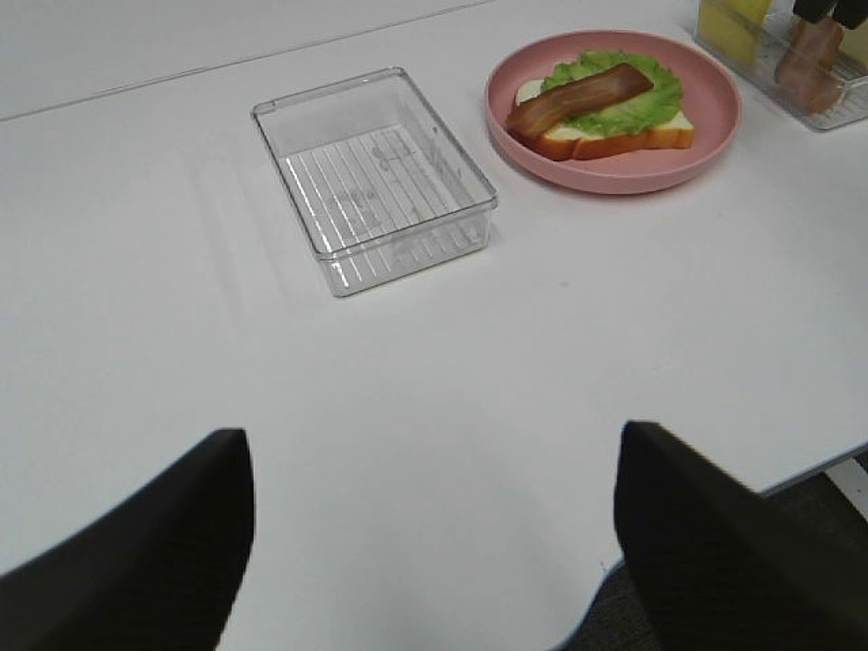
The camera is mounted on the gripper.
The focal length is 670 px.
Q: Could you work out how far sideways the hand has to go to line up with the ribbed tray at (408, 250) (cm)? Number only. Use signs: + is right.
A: -1.1
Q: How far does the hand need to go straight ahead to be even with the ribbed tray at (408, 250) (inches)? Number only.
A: 13.6
